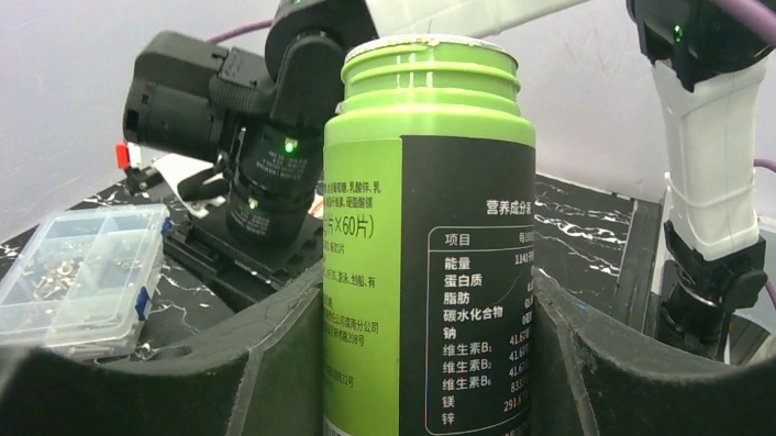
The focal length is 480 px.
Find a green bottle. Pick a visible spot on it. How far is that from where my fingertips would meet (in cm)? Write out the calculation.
Where the fingertips would meet: pixel (427, 267), depth ≈ 14.9 cm
Green bottle: pixel (429, 135), depth ≈ 9.0 cm
Forward = object depth - fingertip depth = 9.0 - 14.9 = -5.9 cm
Right of the fingertips ≈ 0.1 cm
Down from the fingertips ≈ -3.2 cm
Straight-line distance = √(forward² + right² + down²) = √((-5.9)² + 0.1² + (-3.2)²) = 6.7 cm
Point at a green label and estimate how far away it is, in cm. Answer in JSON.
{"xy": [361, 163], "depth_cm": 9.5}
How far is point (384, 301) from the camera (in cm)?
9.3
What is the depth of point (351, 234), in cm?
9.6
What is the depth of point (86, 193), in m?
0.668
